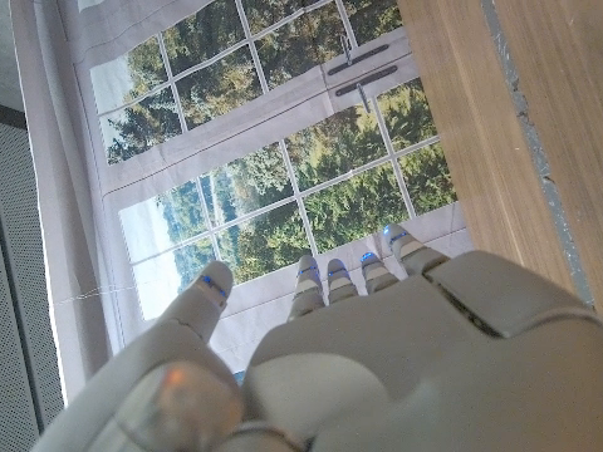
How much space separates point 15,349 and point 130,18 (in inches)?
44.21

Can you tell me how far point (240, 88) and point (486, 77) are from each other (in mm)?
479

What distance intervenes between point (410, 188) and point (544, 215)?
26.8 cm

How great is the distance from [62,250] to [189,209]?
0.292 metres

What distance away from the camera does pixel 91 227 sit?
68.7 centimetres

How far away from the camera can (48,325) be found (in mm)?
1215

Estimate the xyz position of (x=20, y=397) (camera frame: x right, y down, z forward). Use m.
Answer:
(-0.968, 0.552, 1.097)

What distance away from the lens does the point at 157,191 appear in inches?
25.62

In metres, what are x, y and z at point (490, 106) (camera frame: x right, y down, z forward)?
(0.208, -0.121, 0.289)

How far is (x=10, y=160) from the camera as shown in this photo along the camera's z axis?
4.244 ft

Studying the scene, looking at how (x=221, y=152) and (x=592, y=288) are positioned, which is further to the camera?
(x=221, y=152)

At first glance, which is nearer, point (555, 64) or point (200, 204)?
point (555, 64)

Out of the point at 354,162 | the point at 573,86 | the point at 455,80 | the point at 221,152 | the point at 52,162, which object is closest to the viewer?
the point at 573,86

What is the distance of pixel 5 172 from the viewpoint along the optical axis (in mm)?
1266

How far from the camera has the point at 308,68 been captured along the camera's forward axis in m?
0.575

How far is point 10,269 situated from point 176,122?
101.8 cm

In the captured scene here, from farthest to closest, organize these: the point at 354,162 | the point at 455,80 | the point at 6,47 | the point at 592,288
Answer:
1. the point at 6,47
2. the point at 354,162
3. the point at 455,80
4. the point at 592,288

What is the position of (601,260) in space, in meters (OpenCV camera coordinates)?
(0.229, 0.024, 0.189)

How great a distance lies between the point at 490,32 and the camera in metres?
0.255

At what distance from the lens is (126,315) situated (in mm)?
641

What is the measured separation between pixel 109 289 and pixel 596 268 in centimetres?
79.6

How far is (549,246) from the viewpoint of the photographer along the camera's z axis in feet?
0.813
